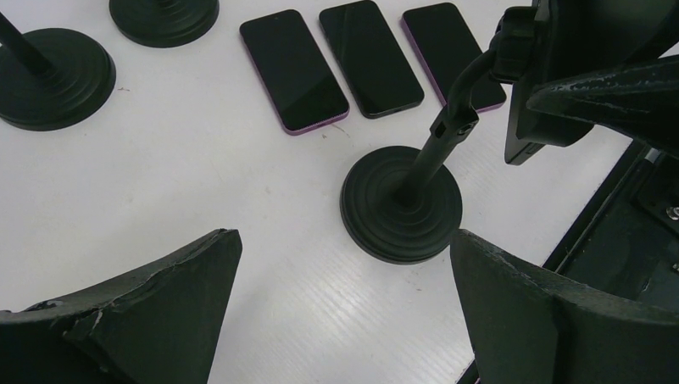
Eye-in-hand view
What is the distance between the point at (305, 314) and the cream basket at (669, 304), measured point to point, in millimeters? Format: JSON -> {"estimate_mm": null}
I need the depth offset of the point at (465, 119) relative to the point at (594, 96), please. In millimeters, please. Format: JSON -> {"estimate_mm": 94}
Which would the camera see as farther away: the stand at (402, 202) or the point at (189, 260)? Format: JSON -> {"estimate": "stand at (402, 202)"}
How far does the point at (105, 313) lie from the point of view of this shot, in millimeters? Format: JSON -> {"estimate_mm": 70}
